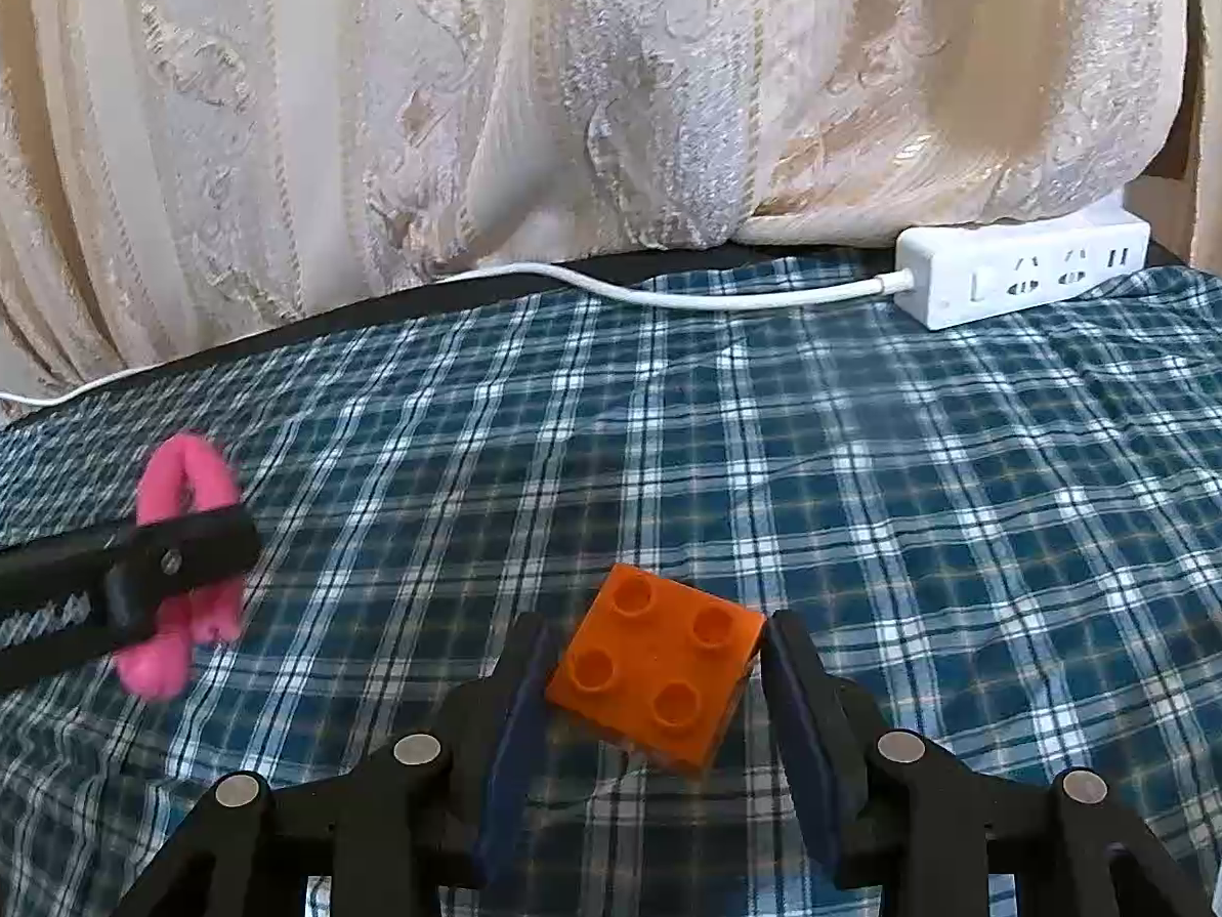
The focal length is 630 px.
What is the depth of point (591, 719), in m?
0.10
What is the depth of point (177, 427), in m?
0.33
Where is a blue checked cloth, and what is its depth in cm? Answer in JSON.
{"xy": [1067, 531], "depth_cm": 17.7}
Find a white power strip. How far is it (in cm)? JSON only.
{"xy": [994, 267], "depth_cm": 26.9}
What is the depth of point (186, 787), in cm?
13.9
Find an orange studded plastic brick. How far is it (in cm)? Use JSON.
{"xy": [658, 661], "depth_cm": 10.6}
